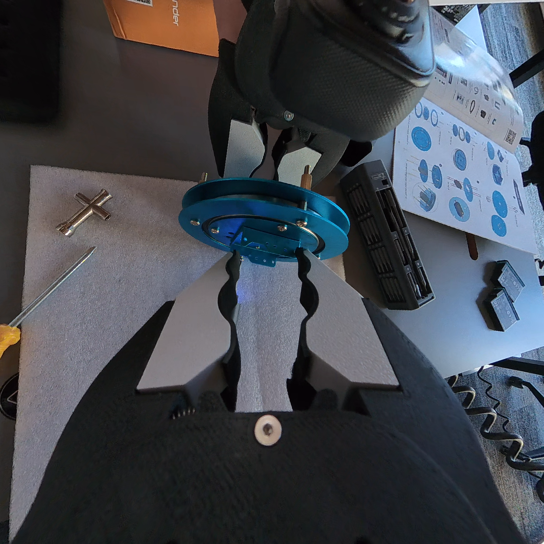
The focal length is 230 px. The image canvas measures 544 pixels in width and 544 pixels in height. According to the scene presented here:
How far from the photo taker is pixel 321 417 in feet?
0.172

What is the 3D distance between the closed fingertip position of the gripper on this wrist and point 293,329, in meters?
0.108

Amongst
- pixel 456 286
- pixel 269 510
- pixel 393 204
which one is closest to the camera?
pixel 269 510

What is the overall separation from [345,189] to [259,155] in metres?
0.154

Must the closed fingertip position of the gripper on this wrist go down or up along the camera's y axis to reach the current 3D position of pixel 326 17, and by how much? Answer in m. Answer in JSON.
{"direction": "up", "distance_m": 0.039}

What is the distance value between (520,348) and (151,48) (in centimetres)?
62.9

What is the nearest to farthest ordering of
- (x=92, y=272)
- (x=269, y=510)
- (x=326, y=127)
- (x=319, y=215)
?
(x=269, y=510) < (x=326, y=127) < (x=319, y=215) < (x=92, y=272)

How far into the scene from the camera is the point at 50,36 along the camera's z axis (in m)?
0.187

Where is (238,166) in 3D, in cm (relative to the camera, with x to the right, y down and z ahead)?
(-2.4, -7.5, 16.4)

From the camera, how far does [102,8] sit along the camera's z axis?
0.215m

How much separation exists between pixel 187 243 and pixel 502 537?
0.716 ft

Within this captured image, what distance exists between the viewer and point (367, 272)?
10.97 inches

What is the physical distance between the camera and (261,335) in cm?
22.0

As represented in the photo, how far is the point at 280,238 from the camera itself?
142 millimetres

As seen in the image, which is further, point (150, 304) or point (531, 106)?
point (531, 106)

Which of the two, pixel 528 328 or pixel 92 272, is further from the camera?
pixel 528 328

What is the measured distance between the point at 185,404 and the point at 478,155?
54.4cm

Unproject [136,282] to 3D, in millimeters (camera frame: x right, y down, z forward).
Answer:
(-113, 9, 190)

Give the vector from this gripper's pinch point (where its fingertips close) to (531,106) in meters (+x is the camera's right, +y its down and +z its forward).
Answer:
(2.221, -1.403, 1.798)

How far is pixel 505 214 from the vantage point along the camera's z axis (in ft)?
1.216

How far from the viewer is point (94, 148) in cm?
19.6

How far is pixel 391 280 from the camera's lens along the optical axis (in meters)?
0.260

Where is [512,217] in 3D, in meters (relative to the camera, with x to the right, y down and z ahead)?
(0.394, -0.090, 0.375)

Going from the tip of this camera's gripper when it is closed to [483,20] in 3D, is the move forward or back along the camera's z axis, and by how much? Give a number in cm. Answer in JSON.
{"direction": "forward", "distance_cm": 173.4}

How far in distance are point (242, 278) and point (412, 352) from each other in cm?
16.8

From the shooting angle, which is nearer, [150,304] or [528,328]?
[150,304]

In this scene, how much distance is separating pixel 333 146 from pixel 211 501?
0.583 feet
